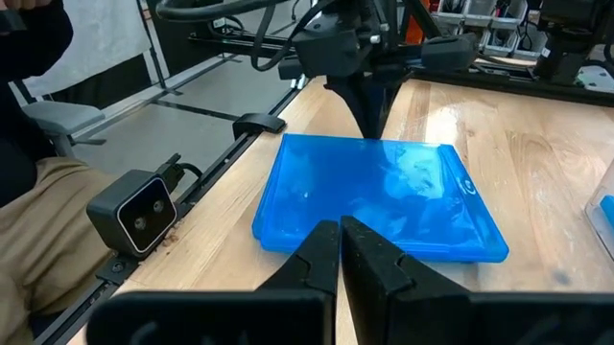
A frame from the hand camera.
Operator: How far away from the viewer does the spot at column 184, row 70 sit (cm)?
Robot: The distance between the lens and the spot at column 184, row 70 is 267.7 centimeters.
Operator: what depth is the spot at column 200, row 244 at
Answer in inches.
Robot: From the lens, the spot at column 200, row 244 is about 9.5 inches away.
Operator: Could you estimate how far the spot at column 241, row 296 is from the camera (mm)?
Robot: The spot at column 241, row 296 appears at a camera distance of 35 millimeters.
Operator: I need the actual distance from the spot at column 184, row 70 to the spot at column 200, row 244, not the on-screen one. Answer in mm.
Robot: In the real scene, the spot at column 184, row 70 and the spot at column 200, row 244 are separated by 2794 millimeters, point to point.
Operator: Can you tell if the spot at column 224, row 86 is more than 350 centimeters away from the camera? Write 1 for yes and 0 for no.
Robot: 0
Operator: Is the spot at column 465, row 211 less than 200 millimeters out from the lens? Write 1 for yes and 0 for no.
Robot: 0
